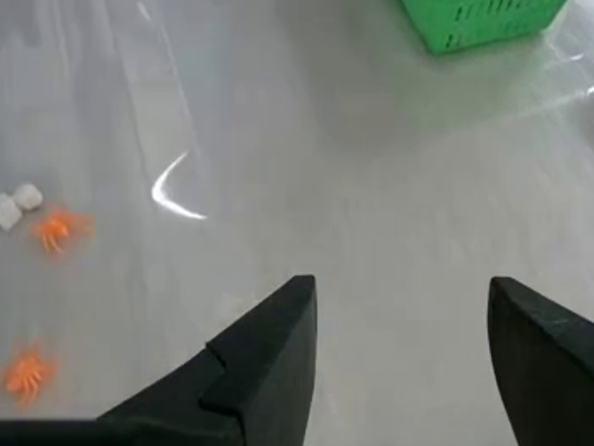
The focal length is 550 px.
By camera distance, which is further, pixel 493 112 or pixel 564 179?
pixel 493 112

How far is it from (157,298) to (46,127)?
14.0 centimetres

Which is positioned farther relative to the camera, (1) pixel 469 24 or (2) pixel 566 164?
(1) pixel 469 24

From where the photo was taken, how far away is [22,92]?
14.48 inches

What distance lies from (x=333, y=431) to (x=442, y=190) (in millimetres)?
143

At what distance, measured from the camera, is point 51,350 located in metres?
0.276

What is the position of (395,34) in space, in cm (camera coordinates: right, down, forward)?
(6.9, -13.0, 37.3)

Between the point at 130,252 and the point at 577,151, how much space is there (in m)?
0.261

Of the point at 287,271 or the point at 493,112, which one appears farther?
the point at 493,112

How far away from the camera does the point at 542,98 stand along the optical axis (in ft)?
1.101

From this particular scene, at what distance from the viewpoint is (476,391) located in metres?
0.248

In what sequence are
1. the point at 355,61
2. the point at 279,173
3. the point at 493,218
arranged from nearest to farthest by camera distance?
the point at 493,218
the point at 279,173
the point at 355,61

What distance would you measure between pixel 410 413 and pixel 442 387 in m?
0.019

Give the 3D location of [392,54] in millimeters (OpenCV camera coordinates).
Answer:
(65, -113, 364)

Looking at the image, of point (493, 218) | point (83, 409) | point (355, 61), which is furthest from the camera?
point (355, 61)

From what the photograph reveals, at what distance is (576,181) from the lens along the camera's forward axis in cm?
30.2

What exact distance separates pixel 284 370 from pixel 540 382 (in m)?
0.039

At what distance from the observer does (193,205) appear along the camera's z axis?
313 mm

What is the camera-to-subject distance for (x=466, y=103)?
0.337 meters

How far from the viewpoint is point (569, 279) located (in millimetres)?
272

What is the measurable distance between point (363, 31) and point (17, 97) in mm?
227

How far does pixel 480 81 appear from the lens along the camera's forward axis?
1.135 ft

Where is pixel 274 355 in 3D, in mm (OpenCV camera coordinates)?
(-3, 17, 74)
